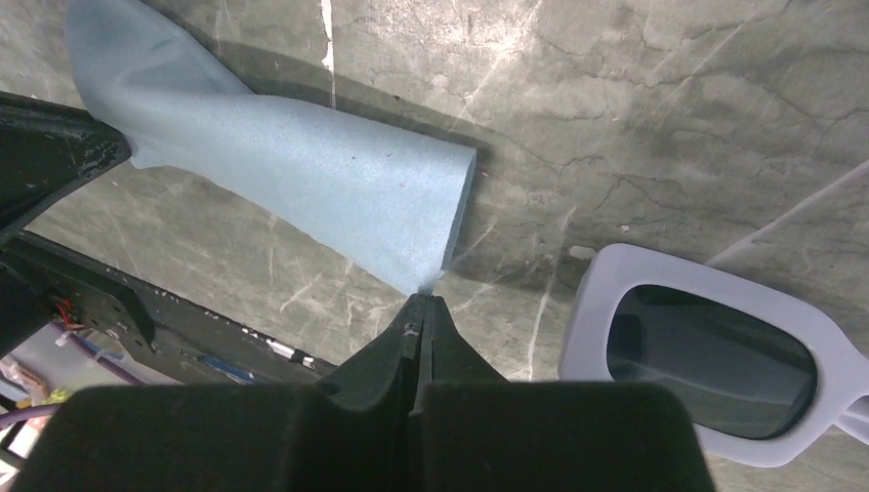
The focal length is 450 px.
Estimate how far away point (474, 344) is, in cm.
18.6
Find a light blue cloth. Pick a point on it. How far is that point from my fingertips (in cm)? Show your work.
Where the fingertips would meet: at (425, 300), depth ≈ 14.9 cm
Light blue cloth: at (363, 181), depth ≈ 12.8 cm
Forward = object depth - fingertip depth = 12.8 - 14.9 = -2.1 cm
Right of the fingertips ≈ -1.7 cm
Down from the fingertips ≈ -3.6 cm
Straight-line distance = sqrt(forward^2 + right^2 + down^2) = sqrt((-2.1)^2 + (-1.7)^2 + (-3.6)^2) = 4.5 cm
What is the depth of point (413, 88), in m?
0.121
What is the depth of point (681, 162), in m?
0.107
